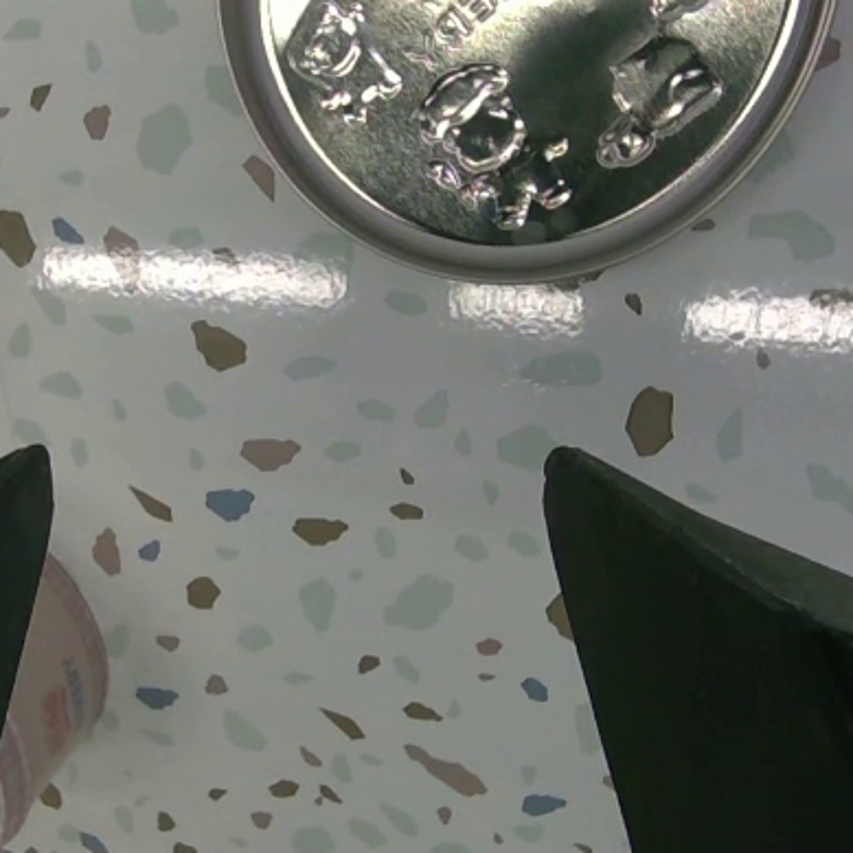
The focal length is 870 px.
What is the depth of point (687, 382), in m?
0.227
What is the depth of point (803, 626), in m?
0.073
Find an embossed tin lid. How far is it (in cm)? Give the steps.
Position in the image: (518, 42)
Edge pixels: (229, 52), (819, 52)
Span in pixels = 819 − 229 = 590 px
Physical span ≈ 13.8 cm
Distance from the camera = focal length × physical span / span in pixels = 870 × 13.8 / 590 = 20.3 cm
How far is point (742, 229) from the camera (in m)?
0.209
